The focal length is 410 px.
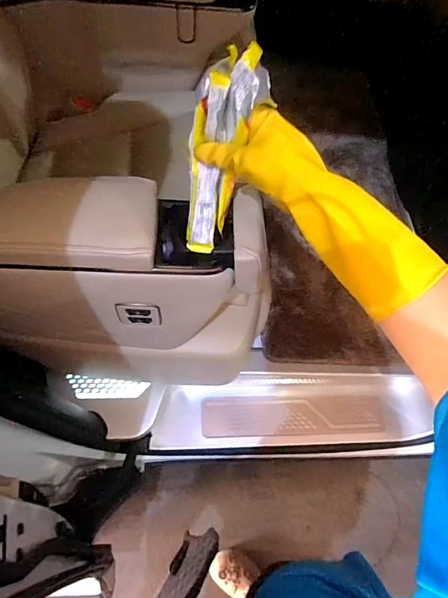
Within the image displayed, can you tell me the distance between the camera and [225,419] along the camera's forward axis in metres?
1.02

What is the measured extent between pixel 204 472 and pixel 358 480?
457 millimetres

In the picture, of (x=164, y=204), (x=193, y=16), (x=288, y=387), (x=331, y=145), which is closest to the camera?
(x=164, y=204)

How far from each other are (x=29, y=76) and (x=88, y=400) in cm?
66.3

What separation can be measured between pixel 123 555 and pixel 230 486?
1.164 feet

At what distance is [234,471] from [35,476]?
64.7 centimetres

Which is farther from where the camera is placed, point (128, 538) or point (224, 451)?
point (128, 538)

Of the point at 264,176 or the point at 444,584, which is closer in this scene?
the point at 444,584

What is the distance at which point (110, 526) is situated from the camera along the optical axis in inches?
45.82

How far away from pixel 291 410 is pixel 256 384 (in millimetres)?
109

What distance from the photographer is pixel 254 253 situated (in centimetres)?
44.1

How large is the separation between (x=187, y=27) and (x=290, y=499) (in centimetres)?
124.2

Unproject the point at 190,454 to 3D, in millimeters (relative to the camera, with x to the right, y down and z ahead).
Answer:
(-80, 371, 973)

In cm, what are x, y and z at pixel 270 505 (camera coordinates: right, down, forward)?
(14.1, 62.8, 124.2)

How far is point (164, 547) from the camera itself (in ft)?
3.95

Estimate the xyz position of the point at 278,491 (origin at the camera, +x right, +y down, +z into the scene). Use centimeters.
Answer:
(16.6, 58.9, 124.8)

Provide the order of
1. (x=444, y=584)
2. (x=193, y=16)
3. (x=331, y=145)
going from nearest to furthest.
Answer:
(x=444, y=584) < (x=193, y=16) < (x=331, y=145)

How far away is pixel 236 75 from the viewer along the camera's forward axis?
0.35 m

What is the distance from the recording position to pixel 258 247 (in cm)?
45.2

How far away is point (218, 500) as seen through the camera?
4.115ft

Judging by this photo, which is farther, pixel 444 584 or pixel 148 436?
pixel 148 436

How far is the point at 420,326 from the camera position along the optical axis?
1.077ft

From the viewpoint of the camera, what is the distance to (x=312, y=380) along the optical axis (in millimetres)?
997
